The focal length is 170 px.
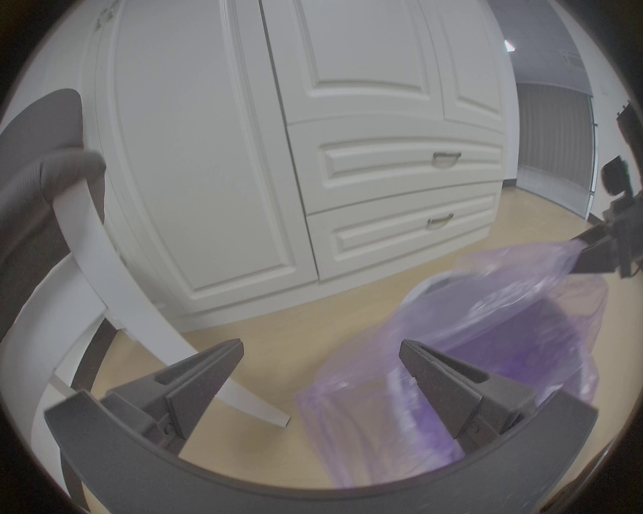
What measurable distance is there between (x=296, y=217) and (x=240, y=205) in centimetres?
11.7

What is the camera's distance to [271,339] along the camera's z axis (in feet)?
1.372

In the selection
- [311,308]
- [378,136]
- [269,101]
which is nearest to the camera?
[269,101]

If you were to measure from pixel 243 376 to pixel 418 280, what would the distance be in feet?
1.810

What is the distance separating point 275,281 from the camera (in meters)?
0.427

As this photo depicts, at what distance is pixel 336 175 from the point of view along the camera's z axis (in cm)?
33.2

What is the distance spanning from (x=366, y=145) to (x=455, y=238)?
47.7 centimetres

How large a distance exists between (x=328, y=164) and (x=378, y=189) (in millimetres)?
128

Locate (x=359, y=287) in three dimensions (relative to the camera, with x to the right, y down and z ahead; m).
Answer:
(0.117, 0.093, 0.520)

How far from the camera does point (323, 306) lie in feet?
1.593

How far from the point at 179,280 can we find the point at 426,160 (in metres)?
0.683

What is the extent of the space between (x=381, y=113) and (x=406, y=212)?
244 millimetres

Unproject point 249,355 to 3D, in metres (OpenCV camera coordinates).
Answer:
(-0.181, 0.249, 0.384)

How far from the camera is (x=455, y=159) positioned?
362mm

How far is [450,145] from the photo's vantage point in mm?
340

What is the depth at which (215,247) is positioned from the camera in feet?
1.131

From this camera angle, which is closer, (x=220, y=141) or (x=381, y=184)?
(x=220, y=141)

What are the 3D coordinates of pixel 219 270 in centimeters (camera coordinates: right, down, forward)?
(-23.9, 3.0, 37.4)

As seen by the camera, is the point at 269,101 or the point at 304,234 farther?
the point at 304,234

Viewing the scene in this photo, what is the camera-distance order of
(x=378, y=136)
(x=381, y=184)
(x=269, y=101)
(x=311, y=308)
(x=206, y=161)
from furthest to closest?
(x=311, y=308) → (x=381, y=184) → (x=378, y=136) → (x=206, y=161) → (x=269, y=101)

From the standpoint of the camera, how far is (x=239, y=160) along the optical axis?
0.904 ft

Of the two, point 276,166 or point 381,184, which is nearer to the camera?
point 276,166

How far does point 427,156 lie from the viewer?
0.345 metres
